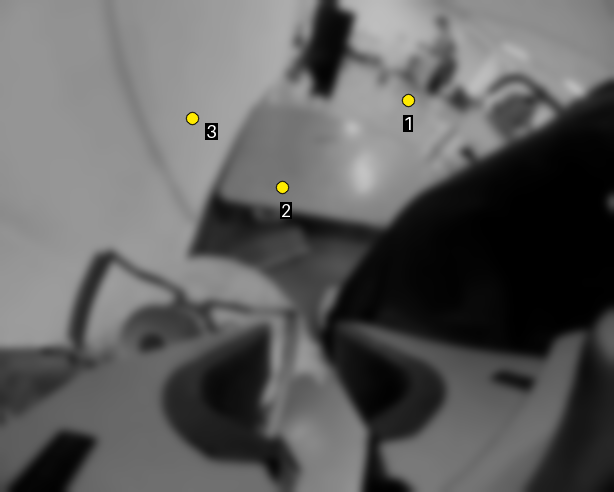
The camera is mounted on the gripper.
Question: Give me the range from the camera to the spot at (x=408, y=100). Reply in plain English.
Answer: In this image, the depth of the spot at (x=408, y=100) is roughly 2762 mm.

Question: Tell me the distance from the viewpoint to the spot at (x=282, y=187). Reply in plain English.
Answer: Measured from the camera, the spot at (x=282, y=187) is 588 mm away.

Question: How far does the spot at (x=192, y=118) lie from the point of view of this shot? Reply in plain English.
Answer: The z-distance from the camera to the spot at (x=192, y=118) is 358 mm.

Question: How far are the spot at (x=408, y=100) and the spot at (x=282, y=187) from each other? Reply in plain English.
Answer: The straight-line distance between the spot at (x=408, y=100) and the spot at (x=282, y=187) is 4019 mm.

